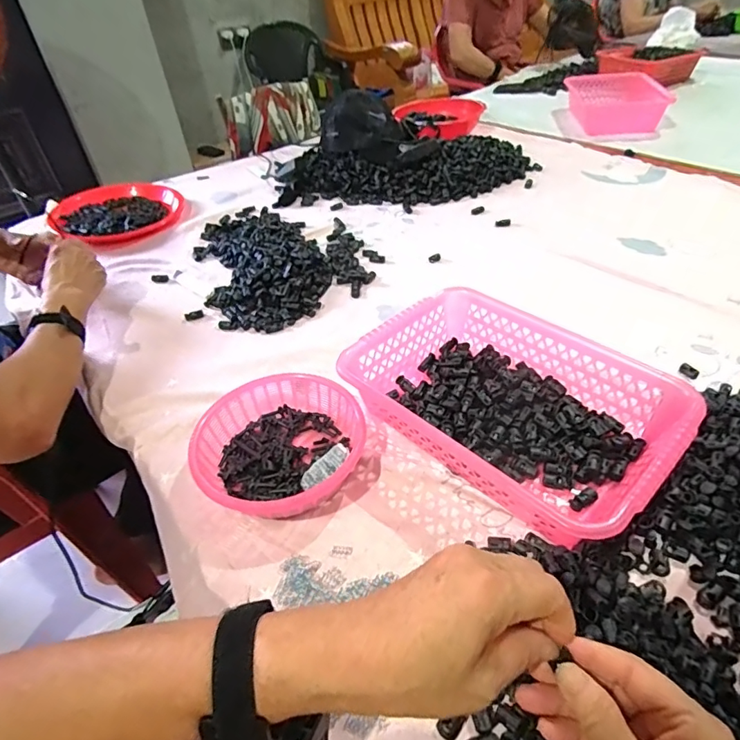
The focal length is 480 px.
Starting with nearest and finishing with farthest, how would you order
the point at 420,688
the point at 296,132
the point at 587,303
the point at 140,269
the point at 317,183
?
the point at 420,688, the point at 587,303, the point at 140,269, the point at 317,183, the point at 296,132

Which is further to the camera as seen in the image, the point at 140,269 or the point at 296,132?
the point at 296,132

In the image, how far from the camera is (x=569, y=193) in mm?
964

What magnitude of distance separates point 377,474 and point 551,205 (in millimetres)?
711

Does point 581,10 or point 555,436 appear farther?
point 581,10

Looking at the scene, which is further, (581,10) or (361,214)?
(581,10)

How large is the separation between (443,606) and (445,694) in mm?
38

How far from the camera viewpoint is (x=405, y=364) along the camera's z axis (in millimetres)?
579

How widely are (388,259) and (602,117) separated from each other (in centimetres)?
87.8

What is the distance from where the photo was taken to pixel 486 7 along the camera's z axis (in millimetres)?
1740

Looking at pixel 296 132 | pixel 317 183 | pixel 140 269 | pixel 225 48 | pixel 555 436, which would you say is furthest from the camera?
pixel 225 48

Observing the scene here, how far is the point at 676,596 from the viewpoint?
374 millimetres

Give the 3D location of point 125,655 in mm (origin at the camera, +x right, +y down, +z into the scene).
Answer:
(-129, 150, 250)

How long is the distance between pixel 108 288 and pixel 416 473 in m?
0.608

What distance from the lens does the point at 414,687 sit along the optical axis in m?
0.225

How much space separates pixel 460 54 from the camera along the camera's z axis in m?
1.738

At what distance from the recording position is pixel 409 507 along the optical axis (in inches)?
17.97

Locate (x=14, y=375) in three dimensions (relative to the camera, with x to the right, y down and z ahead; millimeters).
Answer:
(-382, 6, 512)

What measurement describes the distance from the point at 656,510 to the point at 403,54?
2.379 meters

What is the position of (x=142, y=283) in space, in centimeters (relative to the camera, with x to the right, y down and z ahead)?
(-38.2, -14.6, 80.0)

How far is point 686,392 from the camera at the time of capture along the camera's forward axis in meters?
0.442

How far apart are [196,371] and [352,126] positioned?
71.7 cm

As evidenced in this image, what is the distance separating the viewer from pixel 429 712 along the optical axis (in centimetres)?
22.7
